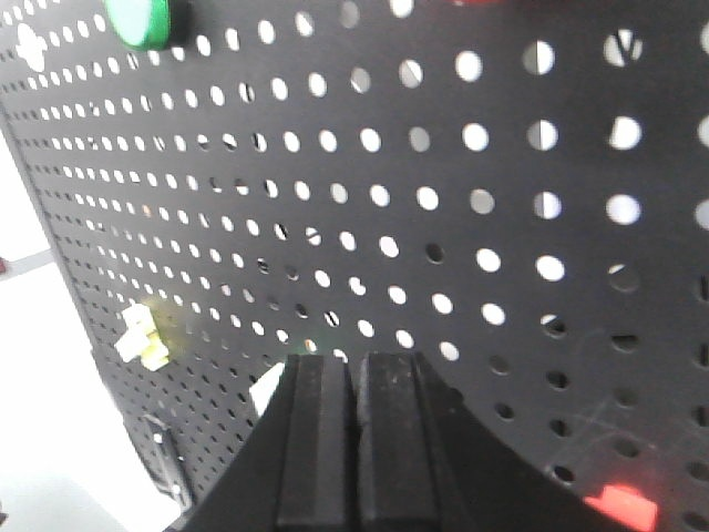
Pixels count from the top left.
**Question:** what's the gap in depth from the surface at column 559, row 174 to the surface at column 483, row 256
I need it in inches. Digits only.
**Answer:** 0.8

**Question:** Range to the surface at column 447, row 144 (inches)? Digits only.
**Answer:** 5.6

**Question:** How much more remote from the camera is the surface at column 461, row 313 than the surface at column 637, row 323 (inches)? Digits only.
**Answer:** 1.2

